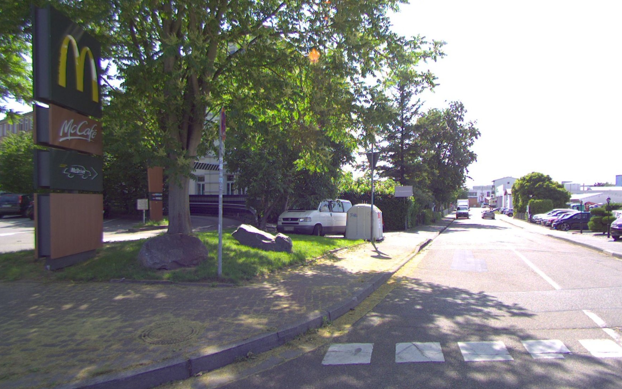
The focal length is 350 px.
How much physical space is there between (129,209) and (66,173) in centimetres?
1794

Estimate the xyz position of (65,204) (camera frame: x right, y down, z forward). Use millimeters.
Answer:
(-4454, 166, 6339)

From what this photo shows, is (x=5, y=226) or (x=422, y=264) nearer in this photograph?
(x=422, y=264)

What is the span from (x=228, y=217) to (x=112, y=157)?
707 centimetres

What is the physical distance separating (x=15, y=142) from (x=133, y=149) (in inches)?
1249

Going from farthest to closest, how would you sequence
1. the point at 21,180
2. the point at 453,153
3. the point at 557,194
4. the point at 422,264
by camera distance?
the point at 557,194 > the point at 453,153 > the point at 21,180 > the point at 422,264

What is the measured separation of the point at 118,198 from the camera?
2308 centimetres

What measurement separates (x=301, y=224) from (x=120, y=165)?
482 inches

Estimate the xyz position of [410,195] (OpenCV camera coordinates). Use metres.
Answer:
(7.13, 0.06, 24.86)

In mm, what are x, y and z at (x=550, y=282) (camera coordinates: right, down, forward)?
(4854, 1706, 7028)

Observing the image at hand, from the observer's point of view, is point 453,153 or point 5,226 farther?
point 453,153

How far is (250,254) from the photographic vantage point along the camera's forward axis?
7841 mm

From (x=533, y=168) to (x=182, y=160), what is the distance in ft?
171

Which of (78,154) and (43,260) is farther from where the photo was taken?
(78,154)

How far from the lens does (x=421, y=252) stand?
1183 centimetres

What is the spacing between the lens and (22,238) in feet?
37.3

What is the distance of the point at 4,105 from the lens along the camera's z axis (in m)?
16.1

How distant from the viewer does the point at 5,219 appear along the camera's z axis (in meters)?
19.2

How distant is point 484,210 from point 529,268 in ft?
170

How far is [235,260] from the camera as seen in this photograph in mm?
7233

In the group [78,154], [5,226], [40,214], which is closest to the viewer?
[40,214]

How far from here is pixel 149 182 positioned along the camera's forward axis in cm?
1673

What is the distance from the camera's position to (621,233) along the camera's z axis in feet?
60.8
